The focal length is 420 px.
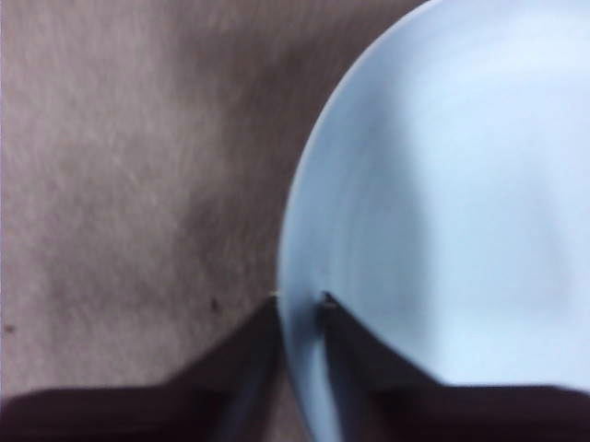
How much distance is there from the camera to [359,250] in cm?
14.7

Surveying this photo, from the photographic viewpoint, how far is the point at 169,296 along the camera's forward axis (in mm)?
153

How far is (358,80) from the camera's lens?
13.8 cm

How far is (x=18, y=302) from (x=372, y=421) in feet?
0.465

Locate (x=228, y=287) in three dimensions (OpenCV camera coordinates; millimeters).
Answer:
(-27, 24, 153)

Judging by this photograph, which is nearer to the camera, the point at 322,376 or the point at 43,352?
the point at 322,376

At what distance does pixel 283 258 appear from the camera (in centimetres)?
13.4

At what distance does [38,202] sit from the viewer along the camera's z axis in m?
0.158

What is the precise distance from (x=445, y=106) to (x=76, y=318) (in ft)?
0.504

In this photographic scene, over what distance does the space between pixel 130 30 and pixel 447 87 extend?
0.400 ft

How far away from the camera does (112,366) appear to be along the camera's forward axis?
0.497 feet

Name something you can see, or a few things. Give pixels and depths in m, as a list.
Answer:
- plate [442, 203]: 0.149 m

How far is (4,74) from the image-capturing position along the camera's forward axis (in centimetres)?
16.3

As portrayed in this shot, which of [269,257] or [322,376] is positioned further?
[269,257]

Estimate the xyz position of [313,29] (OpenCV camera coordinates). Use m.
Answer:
(0.005, -0.074, 0.162)

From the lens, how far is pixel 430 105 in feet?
0.488

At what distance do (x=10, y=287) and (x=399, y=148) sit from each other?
0.151m
